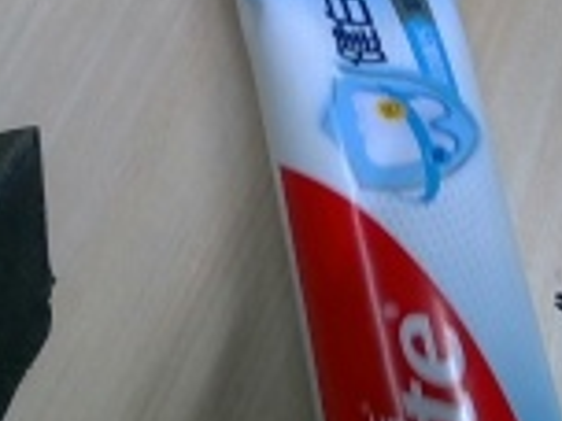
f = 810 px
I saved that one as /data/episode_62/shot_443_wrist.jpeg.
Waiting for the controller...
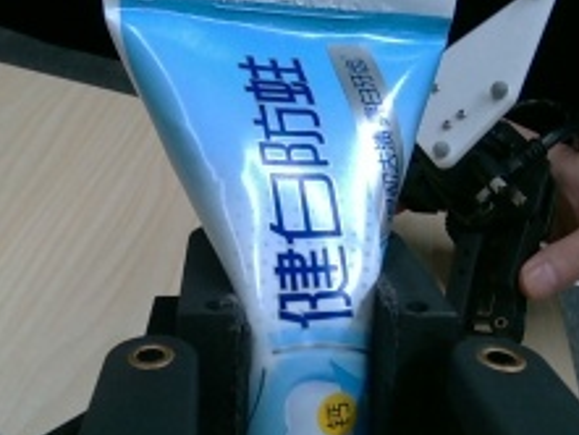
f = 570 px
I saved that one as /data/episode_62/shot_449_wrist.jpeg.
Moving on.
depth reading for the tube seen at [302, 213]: 9 cm
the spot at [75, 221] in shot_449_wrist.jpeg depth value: 33 cm
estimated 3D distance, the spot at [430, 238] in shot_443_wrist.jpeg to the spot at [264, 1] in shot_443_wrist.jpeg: 6 cm
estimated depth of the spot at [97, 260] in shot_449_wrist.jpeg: 31 cm
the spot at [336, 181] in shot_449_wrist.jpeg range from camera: 9 cm
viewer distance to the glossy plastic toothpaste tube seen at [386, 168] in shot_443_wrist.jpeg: 14 cm
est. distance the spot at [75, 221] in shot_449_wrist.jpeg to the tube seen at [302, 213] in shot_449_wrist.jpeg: 28 cm
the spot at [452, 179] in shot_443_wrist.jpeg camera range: 14 cm
